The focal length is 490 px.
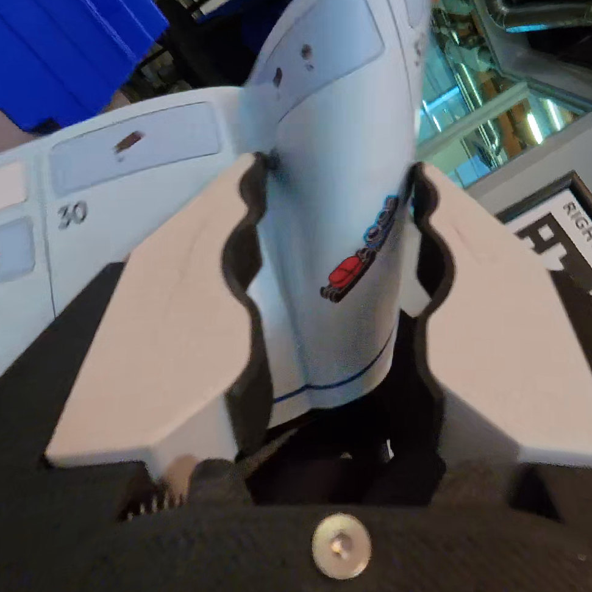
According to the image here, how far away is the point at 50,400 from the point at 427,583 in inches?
2.15

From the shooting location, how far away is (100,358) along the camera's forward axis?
0.266ft

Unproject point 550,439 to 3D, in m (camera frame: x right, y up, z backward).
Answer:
(0.034, -0.018, -0.065)

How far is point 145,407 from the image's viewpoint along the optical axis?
7.4cm

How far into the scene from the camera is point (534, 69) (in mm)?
3615

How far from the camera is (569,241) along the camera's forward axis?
0.801 meters

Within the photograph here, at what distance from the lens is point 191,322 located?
85mm

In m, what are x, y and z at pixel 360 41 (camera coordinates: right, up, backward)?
(0.016, 0.065, -0.113)

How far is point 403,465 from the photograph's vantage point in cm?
36.5

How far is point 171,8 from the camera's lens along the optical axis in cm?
205.7

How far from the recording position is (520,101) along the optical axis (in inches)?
159.00

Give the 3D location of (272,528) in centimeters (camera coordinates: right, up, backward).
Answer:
(-0.2, -2.3, -5.7)

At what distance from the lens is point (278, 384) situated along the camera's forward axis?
159 millimetres
